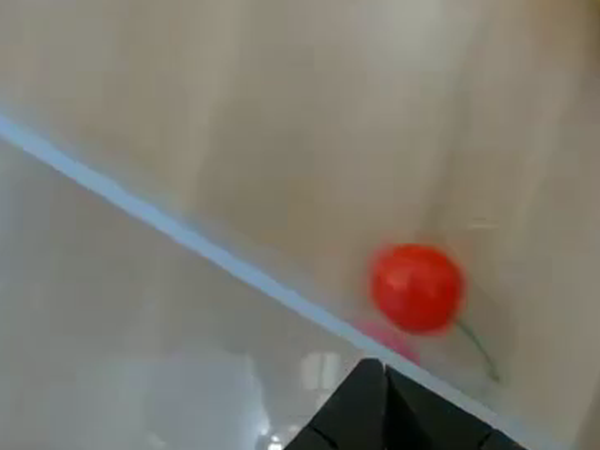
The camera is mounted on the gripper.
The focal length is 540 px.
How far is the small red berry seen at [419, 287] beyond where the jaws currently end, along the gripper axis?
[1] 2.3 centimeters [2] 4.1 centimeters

[2] 4.1 centimeters

